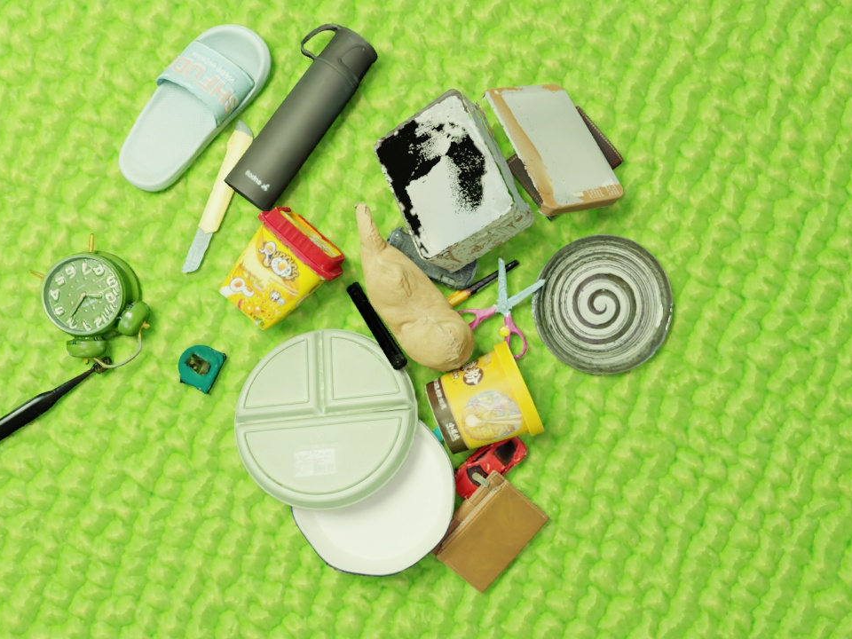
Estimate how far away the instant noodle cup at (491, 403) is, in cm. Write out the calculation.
Edges: (499, 342), (539, 434)
Actual size ≈ 12.1 cm
Size in the image = √((539 - 499)² + (434 - 342)²) = 100 px
Focal length ≈ 810 px
Distance = focal length × actual size / size in the image = 810 × 12.1 / 100 = 98.0 cm
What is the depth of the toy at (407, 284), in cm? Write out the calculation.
Edges: (355, 215), (469, 358)
Actual size ≈ 22.0 cm
Size in the image = √((469 - 355)² + (358 - 215)²) = 183 px
Distance = focal length × actual size / size in the image = 810 × 22.0 / 183 = 97.4 cm
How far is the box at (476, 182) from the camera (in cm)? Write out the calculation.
Edges: (398, 208), (588, 125)
Actual size ≈ 24.8 cm
Size in the image = √((588 - 398)² + (208 - 125)²) = 207 px
Distance = focal length × actual size / size in the image = 810 × 24.8 / 207 = 97.0 cm
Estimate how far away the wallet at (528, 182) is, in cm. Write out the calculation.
Edges: (526, 191), (601, 130)
Actual size ≈ 12.4 cm
Size in the image = √((601 - 526)² + (191 - 130)²) = 97 px
Distance = focal length × actual size / size in the image = 810 × 12.4 / 97 = 103.5 cm
